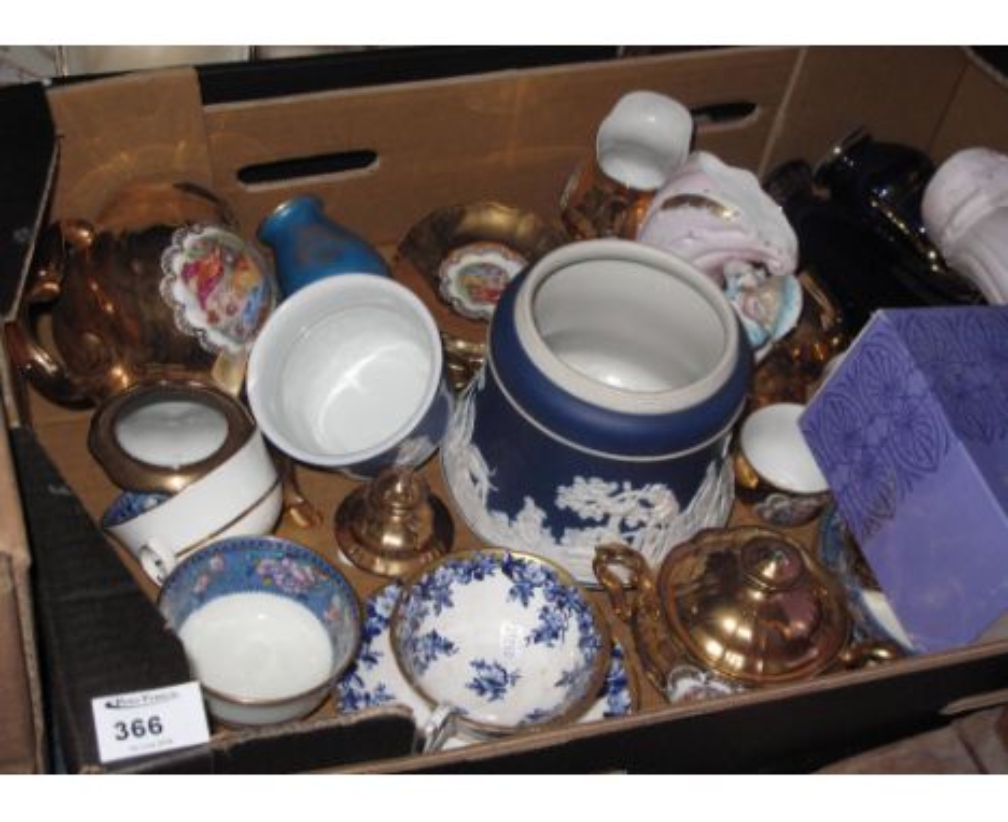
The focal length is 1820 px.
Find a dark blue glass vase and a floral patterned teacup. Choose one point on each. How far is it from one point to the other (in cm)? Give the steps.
Dark blue glass vase: pixel (315, 246), depth ≈ 91.2 cm
Floral patterned teacup: pixel (500, 642), depth ≈ 88.2 cm
Difference in the image plane ≈ 21.6 cm
Depth difference = 91.2 - 88.2 = 3.0 cm
Straight-line distance = √(difference in the image plane² + depth difference²) = √(21.6² + 3.0²) = 21.8 cm
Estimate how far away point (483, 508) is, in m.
0.878
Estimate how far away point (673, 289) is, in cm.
86.3
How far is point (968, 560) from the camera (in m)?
0.803
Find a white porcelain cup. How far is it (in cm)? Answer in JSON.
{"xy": [350, 377], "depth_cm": 91.3}
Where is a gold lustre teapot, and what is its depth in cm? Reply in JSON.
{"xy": [735, 610], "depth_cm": 83.5}
